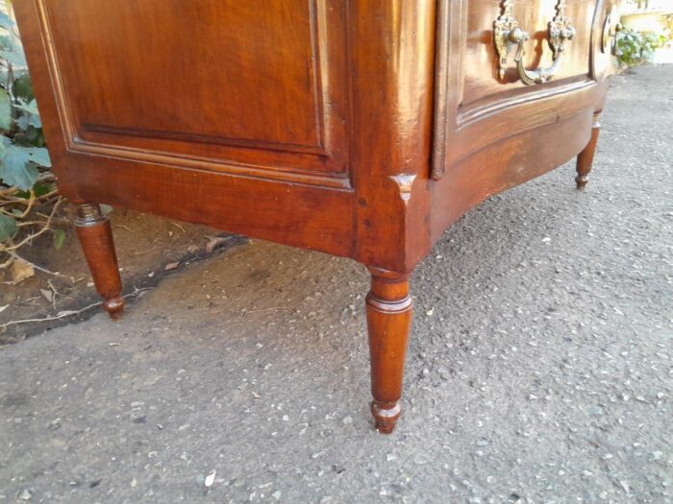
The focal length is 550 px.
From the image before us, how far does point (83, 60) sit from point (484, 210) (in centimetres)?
136

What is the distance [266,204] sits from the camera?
849 mm

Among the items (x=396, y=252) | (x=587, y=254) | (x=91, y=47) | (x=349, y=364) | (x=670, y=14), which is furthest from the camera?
(x=670, y=14)

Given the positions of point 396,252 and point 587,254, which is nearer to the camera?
point 396,252

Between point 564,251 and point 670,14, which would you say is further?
point 670,14

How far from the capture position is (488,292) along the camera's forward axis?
1.39 meters

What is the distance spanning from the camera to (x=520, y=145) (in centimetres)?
104

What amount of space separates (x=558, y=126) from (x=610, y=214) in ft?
2.71

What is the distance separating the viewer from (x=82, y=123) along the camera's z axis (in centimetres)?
102

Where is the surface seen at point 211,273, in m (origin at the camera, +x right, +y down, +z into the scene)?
(-0.35, 0.06, 1.55)

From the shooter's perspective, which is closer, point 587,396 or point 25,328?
point 587,396

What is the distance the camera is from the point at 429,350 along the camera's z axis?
116cm

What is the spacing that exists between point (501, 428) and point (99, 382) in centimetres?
78

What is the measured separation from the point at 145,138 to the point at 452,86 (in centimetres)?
53

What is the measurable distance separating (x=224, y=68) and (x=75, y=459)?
68 cm

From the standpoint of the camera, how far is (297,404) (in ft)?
3.35

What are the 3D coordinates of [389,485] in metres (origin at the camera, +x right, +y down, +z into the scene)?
(0.08, 0.36, 0.84)

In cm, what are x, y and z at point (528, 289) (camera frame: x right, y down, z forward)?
(49, 10, 140)

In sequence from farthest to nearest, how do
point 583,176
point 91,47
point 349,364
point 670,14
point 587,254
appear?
point 670,14 > point 583,176 > point 587,254 > point 349,364 > point 91,47

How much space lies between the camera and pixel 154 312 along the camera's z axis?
4.46 feet

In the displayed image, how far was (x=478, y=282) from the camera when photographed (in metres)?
1.44

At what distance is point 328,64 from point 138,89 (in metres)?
0.37

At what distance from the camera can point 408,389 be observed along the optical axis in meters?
1.05
